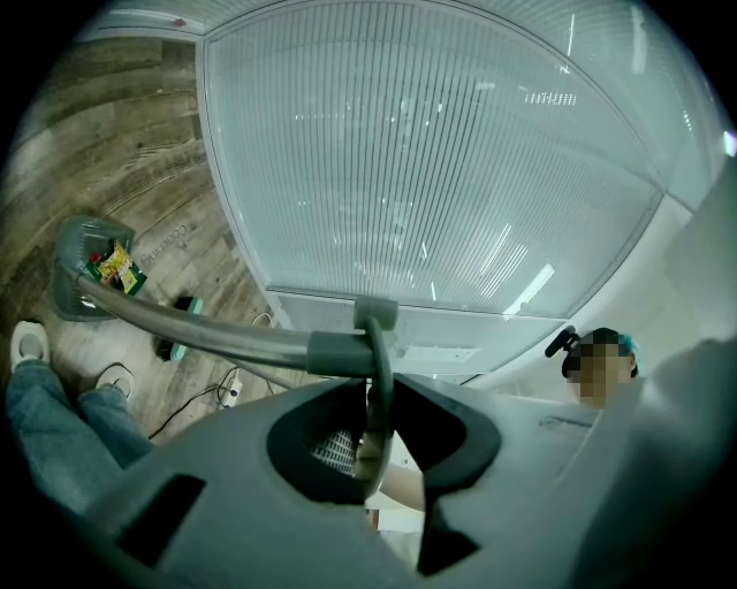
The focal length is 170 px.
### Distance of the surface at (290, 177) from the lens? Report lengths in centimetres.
It's roughly 53.1 cm from the lens.

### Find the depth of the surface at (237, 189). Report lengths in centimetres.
The surface at (237, 189) sits about 54.6 cm away.

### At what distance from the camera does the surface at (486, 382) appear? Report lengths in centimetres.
Roughly 259.0 cm from the viewpoint.

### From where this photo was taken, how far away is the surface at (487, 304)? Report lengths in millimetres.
I'd say 975 mm.

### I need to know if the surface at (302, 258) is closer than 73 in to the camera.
yes

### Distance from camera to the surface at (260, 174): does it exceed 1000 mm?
no

